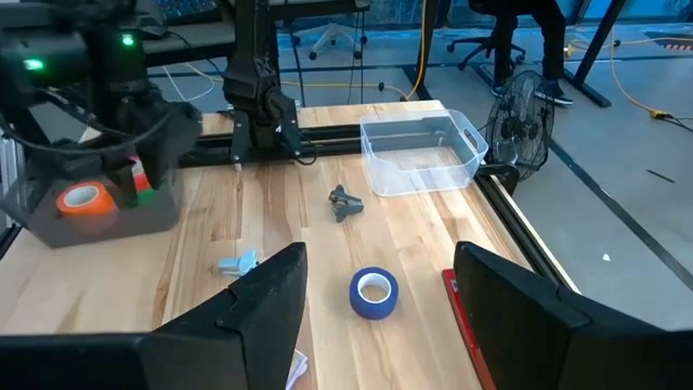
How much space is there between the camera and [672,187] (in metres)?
2.024

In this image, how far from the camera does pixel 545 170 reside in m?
2.086

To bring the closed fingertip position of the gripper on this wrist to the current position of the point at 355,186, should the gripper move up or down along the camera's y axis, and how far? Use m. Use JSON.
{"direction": "up", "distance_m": 0.034}

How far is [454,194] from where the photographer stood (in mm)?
607

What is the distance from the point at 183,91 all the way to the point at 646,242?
3.051 m

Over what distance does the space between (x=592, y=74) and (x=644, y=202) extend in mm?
1806

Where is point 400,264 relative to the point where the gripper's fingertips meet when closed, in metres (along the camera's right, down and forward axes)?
(0.056, 0.079, 0.386)

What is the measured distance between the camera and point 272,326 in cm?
7.2

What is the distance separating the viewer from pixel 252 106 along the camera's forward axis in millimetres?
573

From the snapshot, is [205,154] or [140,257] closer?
[140,257]

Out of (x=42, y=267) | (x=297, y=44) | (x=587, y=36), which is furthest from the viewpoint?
(x=587, y=36)

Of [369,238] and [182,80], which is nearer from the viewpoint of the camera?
[369,238]

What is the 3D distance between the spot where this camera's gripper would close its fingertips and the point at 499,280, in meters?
0.038

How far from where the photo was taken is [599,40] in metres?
2.715

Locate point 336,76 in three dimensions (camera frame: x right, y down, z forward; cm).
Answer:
(-13.7, -99.3, 290.2)

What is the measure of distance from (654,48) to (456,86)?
2.675 m

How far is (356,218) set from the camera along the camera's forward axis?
0.558 meters

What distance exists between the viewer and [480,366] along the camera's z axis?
38.4cm

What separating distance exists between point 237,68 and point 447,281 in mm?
444

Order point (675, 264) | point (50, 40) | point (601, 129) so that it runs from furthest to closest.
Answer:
point (601, 129) > point (675, 264) > point (50, 40)

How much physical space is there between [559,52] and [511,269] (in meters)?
2.768

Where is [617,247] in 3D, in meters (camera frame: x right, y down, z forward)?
(1.274, 0.249, 1.662)

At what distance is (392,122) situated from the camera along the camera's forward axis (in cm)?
70.9

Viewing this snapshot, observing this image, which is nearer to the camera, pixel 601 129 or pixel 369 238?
pixel 369 238

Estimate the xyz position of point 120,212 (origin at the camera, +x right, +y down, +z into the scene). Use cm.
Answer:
(-32.5, 2.4, 48.4)

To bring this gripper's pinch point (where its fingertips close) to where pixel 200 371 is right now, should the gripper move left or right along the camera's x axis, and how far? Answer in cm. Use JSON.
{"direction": "left", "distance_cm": 3.0}

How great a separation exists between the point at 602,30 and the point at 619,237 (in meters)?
1.863
